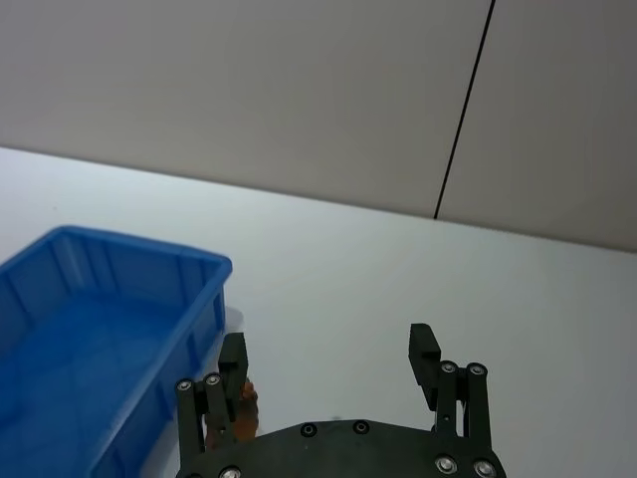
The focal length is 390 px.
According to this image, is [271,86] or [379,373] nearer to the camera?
[379,373]

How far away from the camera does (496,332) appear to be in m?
0.395

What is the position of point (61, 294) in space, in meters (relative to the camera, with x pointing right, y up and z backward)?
(-0.246, -0.053, -0.374)

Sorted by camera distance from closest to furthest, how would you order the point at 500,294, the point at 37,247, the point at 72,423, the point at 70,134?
the point at 72,423
the point at 37,247
the point at 500,294
the point at 70,134

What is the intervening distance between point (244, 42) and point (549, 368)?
50.2 centimetres

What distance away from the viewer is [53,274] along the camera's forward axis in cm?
36.2

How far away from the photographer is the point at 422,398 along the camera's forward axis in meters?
0.327

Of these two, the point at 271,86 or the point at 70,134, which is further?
the point at 70,134

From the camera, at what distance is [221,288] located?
1.116ft

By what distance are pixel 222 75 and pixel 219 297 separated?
330mm

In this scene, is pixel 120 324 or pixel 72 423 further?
pixel 120 324

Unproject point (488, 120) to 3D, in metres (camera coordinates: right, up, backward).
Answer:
(0.214, 0.148, -0.487)

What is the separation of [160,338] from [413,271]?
0.284m

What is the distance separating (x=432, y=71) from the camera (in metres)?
0.470

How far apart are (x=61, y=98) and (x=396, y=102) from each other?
0.505 m

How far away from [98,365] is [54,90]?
0.477 meters

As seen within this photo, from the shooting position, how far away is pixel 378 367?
35.0cm

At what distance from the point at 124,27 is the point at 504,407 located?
62.1 centimetres

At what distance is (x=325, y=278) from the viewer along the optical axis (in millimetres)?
445

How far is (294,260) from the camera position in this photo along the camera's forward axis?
466mm

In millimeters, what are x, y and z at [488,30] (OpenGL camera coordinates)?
(192, 235, -435)

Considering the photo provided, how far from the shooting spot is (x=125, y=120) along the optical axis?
594 millimetres

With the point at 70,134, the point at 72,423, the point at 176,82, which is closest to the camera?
the point at 72,423
